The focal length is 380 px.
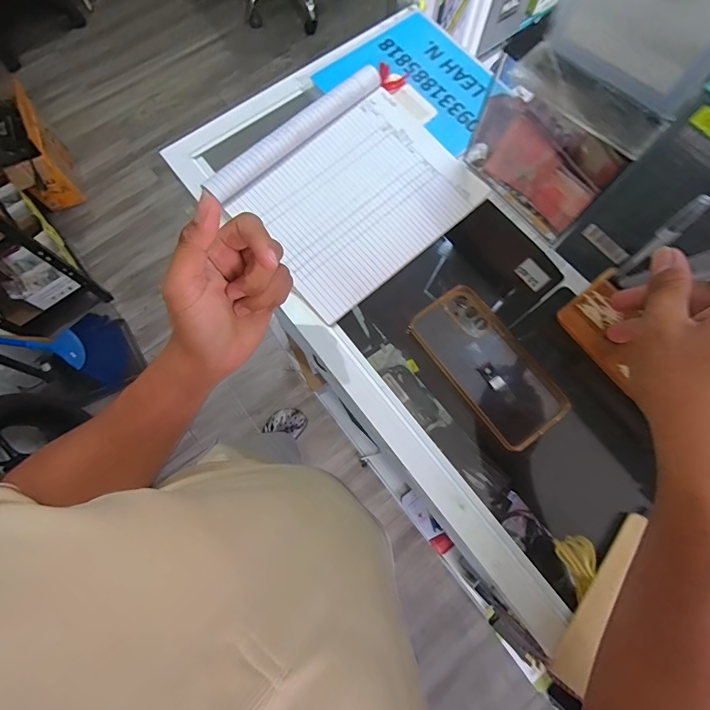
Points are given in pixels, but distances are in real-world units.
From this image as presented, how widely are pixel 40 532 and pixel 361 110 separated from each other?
0.496 meters

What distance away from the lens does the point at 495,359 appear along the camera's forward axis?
54.5 centimetres

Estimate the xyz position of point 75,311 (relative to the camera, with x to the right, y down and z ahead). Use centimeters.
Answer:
(-104.8, -16.2, 143.8)

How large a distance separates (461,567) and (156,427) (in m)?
0.939

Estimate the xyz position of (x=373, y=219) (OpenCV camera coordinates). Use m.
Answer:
(0.021, -0.154, 0.435)

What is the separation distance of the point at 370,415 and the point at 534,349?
26.3cm

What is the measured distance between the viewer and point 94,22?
1809 mm

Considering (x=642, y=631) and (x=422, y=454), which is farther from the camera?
(x=422, y=454)

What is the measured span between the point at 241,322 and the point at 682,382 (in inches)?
11.78

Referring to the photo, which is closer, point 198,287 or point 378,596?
point 198,287

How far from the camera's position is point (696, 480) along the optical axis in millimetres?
207

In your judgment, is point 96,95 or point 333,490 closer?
point 333,490

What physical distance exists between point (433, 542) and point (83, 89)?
2371 mm

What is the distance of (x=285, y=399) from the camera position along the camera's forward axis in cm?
142.8

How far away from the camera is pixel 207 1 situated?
6.248ft

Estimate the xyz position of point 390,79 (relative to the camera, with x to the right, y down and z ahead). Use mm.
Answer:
(46, -352, 491)

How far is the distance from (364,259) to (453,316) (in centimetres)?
11.6

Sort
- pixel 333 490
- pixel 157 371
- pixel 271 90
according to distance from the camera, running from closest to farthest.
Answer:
pixel 157 371
pixel 333 490
pixel 271 90

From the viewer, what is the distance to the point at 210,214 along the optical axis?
0.245 metres

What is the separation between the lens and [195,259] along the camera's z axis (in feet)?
0.844

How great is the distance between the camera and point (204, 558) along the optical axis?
0.216 meters

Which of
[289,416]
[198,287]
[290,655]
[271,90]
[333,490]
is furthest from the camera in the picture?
[289,416]

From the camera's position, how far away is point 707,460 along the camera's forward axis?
8.03 inches
